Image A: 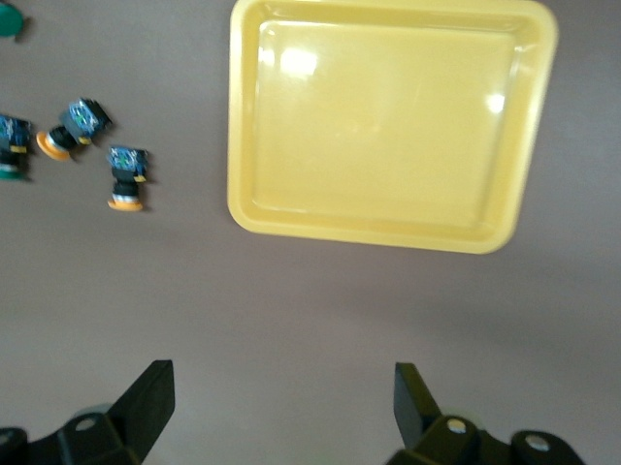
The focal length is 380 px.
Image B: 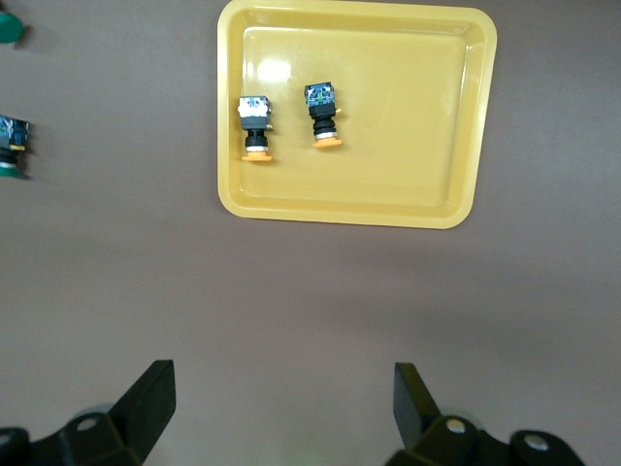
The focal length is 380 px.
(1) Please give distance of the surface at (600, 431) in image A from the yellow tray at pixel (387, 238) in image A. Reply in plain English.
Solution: Straight line: 41.4 cm.
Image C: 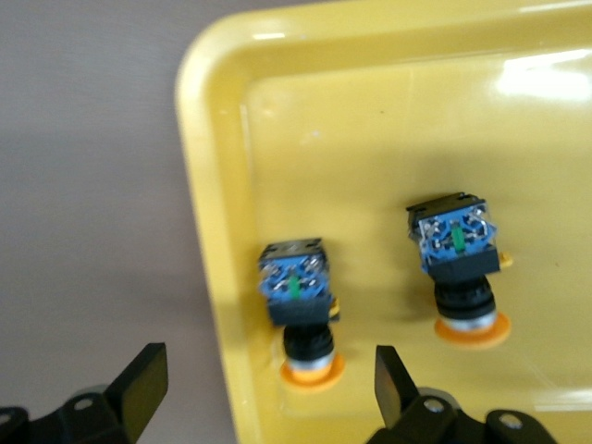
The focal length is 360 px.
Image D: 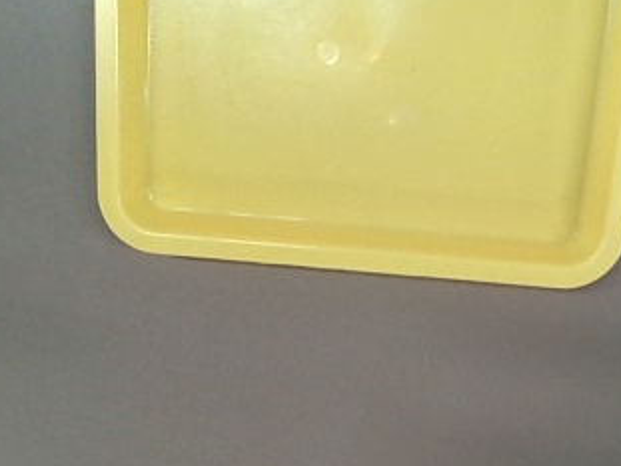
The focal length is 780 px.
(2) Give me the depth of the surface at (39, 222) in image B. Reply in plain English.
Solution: Its depth is about 53.9 cm.
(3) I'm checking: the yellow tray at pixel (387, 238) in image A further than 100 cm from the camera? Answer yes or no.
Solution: No.
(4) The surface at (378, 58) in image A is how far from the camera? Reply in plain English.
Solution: The camera is 41.7 cm from the surface at (378, 58) in image A.
